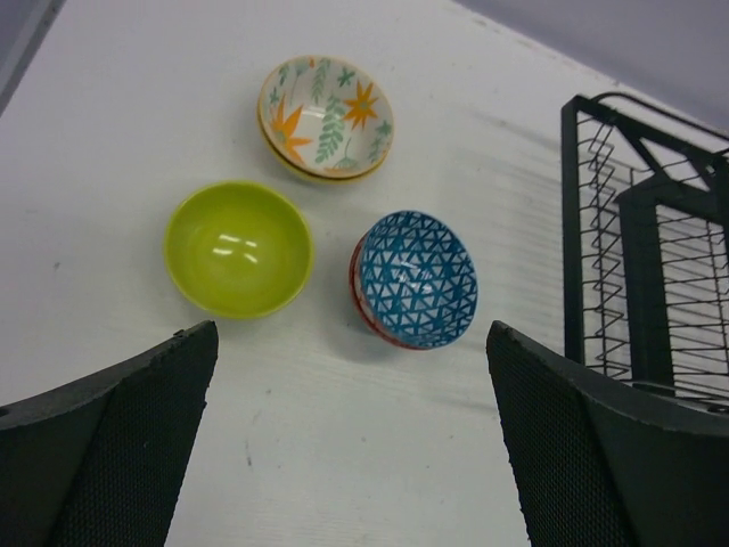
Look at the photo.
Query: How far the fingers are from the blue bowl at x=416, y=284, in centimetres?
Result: ~27.5 cm
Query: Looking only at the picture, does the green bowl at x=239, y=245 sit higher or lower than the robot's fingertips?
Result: higher
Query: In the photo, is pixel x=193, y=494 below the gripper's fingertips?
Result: yes
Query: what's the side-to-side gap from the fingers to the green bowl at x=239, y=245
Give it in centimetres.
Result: 10.1 cm to the left
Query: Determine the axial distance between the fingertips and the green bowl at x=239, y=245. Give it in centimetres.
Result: ~18.7 cm
